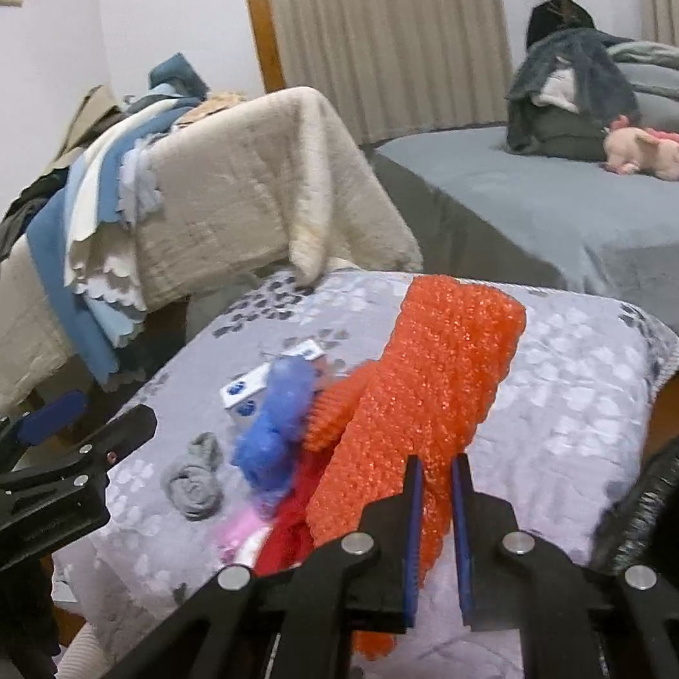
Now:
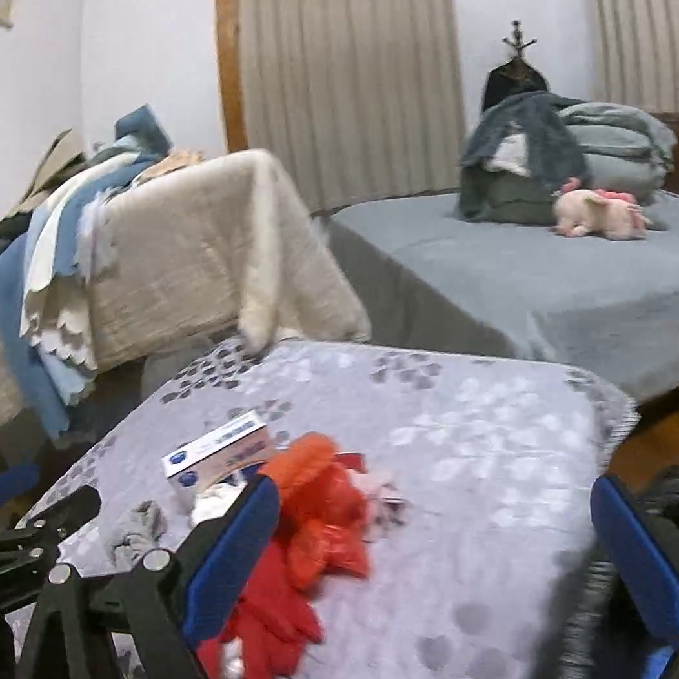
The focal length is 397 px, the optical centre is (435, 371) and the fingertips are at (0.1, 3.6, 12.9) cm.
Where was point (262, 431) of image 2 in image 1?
[320, 359]
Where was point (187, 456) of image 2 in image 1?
[245, 386]
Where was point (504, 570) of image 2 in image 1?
[557, 497]
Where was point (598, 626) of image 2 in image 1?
[641, 555]
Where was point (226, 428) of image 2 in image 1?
[284, 358]
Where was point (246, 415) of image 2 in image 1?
[304, 344]
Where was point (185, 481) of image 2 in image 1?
[243, 411]
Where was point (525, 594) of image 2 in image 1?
[576, 522]
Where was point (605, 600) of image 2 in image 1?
[650, 531]
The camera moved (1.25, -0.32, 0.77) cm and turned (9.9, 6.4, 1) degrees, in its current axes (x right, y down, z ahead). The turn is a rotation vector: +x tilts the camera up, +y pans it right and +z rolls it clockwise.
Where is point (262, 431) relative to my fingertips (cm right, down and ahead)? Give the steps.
In image 1: (320, 359)
Lens distortion: too large to triangulate
Estimated depth ≈ 32.0 cm
Right of the camera ≈ -15.1 cm
Down from the camera ≈ 5.2 cm
Offset = (right, down, depth) - fingertips = (-15.1, 5.2, 32.0) - (0.1, 3.6, 12.9) = (-15.2, 1.6, 19.1) cm
If I closed now, would that point be between the fingertips? no
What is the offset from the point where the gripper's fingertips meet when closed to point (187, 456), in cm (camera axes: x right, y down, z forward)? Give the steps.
In image 1: (245, 386)
Lens distortion: too large to triangulate
Estimated depth ≈ 28.7 cm
Right of the camera ≈ -21.4 cm
Down from the camera ≈ 7.2 cm
Offset = (right, down, depth) - fingertips = (-21.4, 7.2, 28.7) - (0.1, 3.6, 12.9) = (-21.5, 3.6, 15.8) cm
If I closed now, would that point be between the fingertips? no
